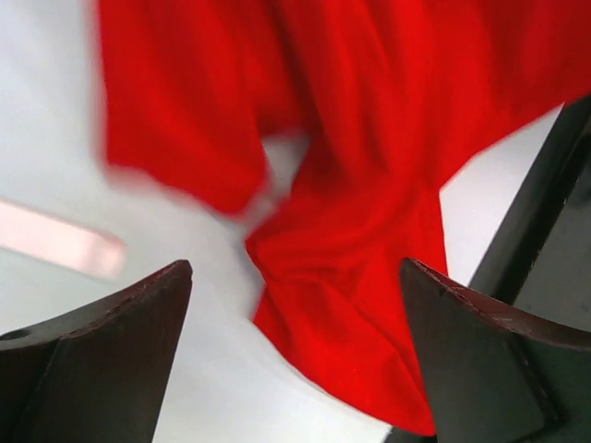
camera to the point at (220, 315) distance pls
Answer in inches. roughly 10.9 in
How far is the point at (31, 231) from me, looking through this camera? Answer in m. roughly 0.247 m
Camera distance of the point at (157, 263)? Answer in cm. roughly 27.3 cm
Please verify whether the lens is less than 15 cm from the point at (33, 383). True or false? true
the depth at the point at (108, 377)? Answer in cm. roughly 8.6 cm
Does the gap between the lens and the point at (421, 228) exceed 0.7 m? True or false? false
